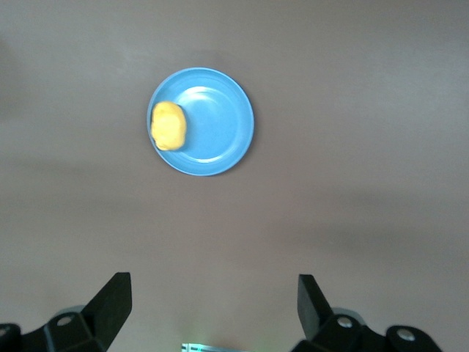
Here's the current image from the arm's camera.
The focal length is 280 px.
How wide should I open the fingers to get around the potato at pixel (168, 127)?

2.5 inches

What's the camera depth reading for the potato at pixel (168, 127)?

The camera is 20.1 inches from the potato at pixel (168, 127).

